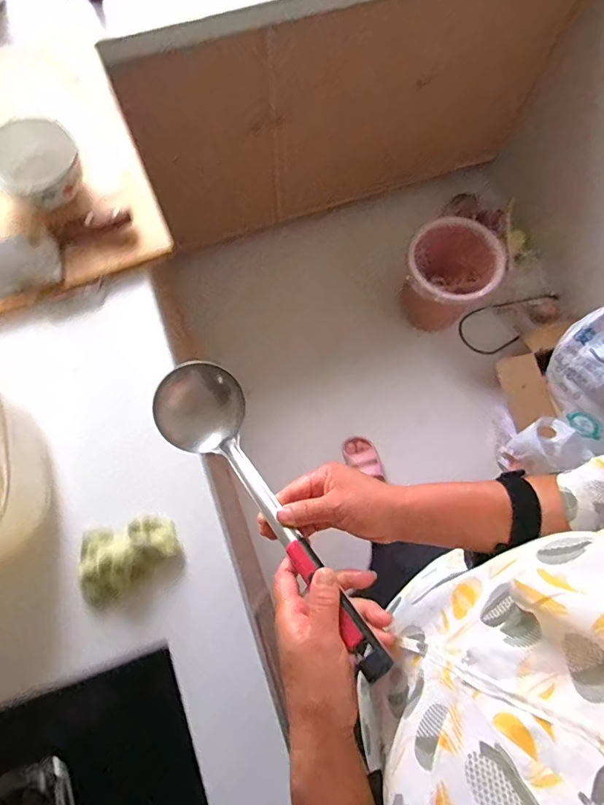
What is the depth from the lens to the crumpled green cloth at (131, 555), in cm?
57.8
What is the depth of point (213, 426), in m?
0.388
